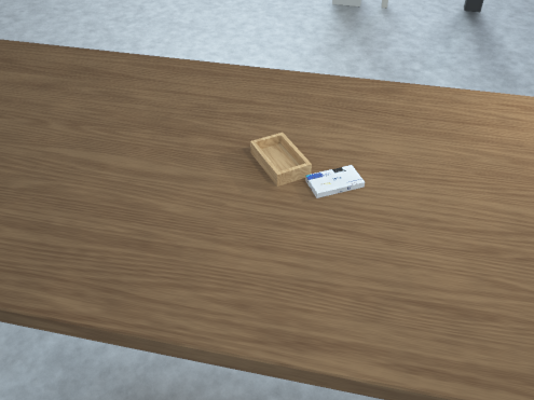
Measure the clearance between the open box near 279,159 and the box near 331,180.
about 0.6 centimetres
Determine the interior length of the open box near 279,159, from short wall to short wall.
about 8.5 centimetres
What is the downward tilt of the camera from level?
about 42°
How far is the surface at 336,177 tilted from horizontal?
about 0°
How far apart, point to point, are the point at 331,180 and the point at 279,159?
about 9.8 centimetres
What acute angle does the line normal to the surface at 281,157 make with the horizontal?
about 90°
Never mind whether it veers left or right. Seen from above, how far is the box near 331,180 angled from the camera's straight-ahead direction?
about 71°
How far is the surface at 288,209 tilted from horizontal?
about 0°
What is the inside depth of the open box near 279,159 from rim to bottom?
about 1.7 centimetres
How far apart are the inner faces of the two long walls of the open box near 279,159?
about 4.7 centimetres
